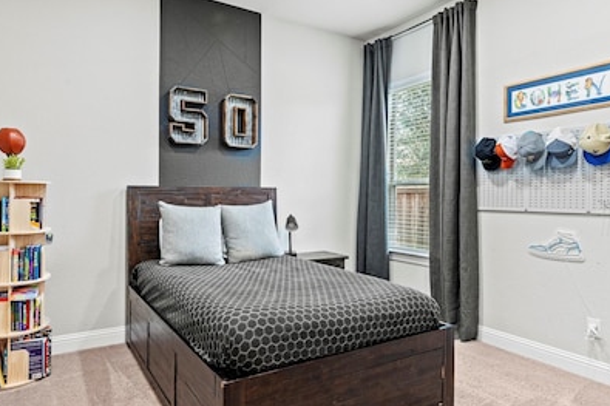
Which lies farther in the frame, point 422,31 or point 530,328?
point 422,31

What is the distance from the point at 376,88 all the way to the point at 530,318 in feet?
8.31

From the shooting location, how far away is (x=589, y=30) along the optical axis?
2863 millimetres

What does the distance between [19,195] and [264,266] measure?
65.2 inches

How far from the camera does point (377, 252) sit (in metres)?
4.38

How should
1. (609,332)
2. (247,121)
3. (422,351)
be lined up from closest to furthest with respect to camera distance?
(422,351) < (609,332) < (247,121)

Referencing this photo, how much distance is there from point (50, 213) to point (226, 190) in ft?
4.55

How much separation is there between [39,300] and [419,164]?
3341 millimetres

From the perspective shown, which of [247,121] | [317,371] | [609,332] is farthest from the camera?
[247,121]

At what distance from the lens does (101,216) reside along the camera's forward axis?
3.11 m

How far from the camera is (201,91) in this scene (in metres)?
3.54

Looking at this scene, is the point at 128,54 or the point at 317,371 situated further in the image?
the point at 128,54

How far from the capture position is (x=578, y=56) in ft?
9.57

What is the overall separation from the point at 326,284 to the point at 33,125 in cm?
232

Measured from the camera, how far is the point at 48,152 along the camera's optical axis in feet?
9.43

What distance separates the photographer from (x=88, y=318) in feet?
10.1

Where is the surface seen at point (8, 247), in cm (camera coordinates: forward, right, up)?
(238, -177, -27)

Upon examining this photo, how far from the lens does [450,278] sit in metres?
3.54

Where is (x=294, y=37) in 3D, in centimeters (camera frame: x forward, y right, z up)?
(414, -12, 164)

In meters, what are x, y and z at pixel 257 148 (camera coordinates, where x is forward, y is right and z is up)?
(3.91, -0.46, 0.51)

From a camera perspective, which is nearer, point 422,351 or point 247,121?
point 422,351

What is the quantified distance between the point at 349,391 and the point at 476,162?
230 centimetres

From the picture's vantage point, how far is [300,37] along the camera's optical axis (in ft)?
13.7
